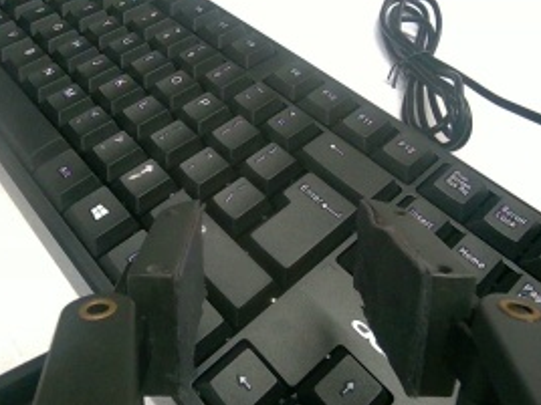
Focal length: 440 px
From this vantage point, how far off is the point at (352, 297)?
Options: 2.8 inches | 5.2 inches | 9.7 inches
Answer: 5.2 inches
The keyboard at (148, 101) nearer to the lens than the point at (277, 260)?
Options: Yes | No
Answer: No
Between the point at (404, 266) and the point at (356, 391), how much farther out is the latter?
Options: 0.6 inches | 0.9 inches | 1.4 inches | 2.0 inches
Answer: 1.4 inches
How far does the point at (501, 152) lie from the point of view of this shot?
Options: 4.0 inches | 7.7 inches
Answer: 7.7 inches
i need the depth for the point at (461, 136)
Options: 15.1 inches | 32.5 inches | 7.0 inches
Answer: 7.0 inches
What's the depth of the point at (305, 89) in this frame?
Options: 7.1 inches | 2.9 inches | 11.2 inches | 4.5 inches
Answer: 7.1 inches
